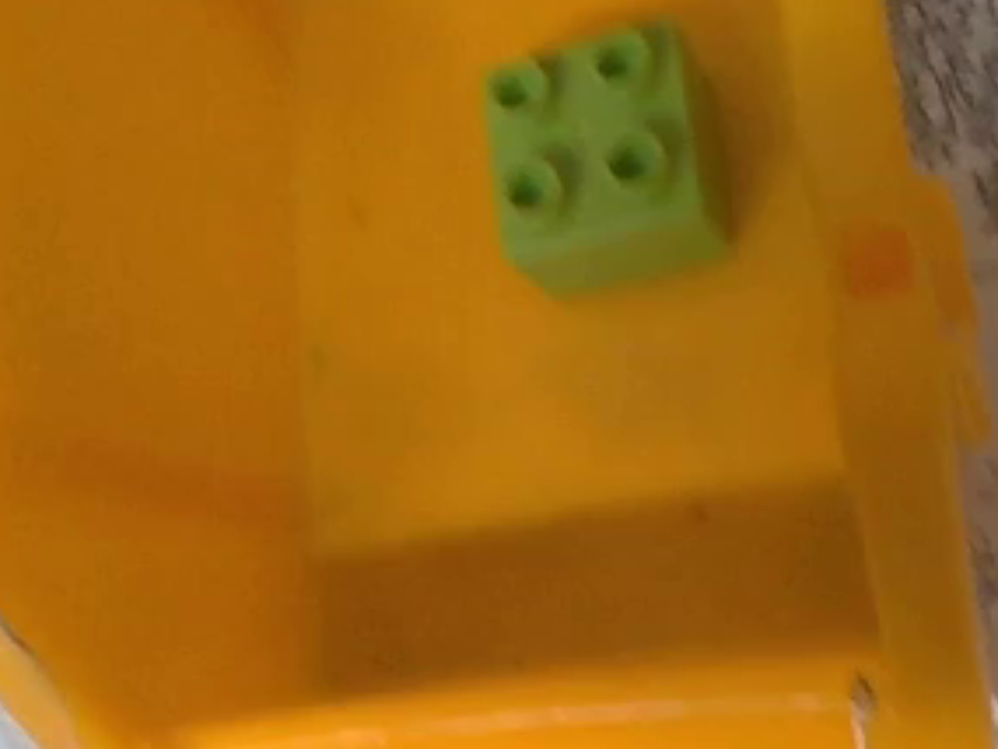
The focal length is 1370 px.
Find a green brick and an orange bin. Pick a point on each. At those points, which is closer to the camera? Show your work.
Green brick: pixel (600, 127), depth ~ 20.1 cm
Orange bin: pixel (351, 544), depth ~ 22.6 cm
Compare the depths: 20.1 < 22.6
Closer to the camera: green brick
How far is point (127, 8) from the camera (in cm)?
19.6
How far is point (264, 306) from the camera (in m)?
0.222
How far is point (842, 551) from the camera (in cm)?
20.2
